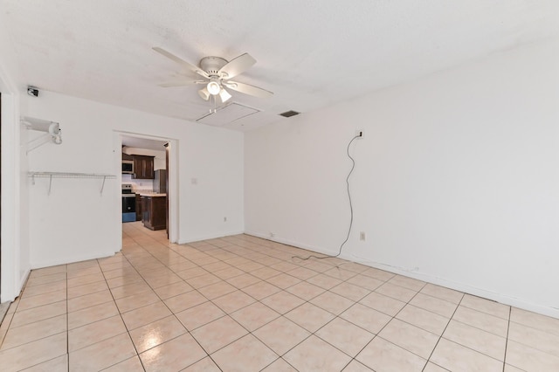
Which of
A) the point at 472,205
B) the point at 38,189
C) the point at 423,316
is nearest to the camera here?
the point at 423,316

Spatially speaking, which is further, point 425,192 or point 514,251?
point 425,192

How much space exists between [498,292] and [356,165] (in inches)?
81.0

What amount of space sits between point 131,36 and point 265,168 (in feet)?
10.7

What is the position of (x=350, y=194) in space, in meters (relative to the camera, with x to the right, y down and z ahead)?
(1.09, 0.13, 3.51)

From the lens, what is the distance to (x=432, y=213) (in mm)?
2736

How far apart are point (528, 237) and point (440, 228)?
70 cm

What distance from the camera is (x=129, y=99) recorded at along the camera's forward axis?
11.5ft

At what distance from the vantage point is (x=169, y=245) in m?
4.36

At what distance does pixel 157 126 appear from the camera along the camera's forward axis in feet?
13.8

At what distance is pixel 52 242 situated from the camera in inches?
127

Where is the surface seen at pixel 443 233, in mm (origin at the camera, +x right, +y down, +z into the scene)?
(1892, 550, 2662)

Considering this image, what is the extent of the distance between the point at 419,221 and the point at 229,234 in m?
3.80

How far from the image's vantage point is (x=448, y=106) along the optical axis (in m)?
2.62

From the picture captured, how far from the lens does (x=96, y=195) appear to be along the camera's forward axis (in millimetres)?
3619

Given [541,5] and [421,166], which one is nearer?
[541,5]

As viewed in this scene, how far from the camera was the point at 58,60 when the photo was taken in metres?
2.42

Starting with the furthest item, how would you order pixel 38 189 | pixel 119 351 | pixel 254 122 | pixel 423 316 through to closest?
1. pixel 254 122
2. pixel 38 189
3. pixel 423 316
4. pixel 119 351

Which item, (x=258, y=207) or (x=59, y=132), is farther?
(x=258, y=207)

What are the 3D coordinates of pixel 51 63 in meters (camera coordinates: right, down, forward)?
(-2.45, -1.32, 2.47)

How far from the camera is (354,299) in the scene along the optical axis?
2.35 m

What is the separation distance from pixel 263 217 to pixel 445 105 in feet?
12.0

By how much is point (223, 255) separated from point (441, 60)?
385 cm
